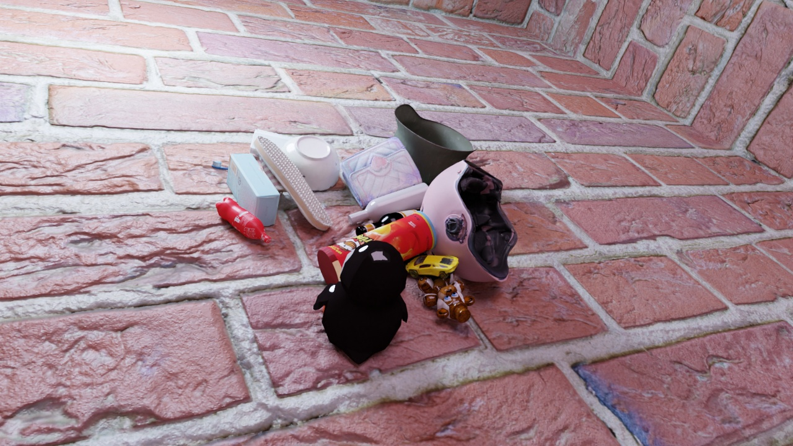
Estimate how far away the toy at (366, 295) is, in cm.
90.8
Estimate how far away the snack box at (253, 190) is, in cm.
118.1
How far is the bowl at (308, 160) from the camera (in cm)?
132.9
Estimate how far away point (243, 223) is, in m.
1.086
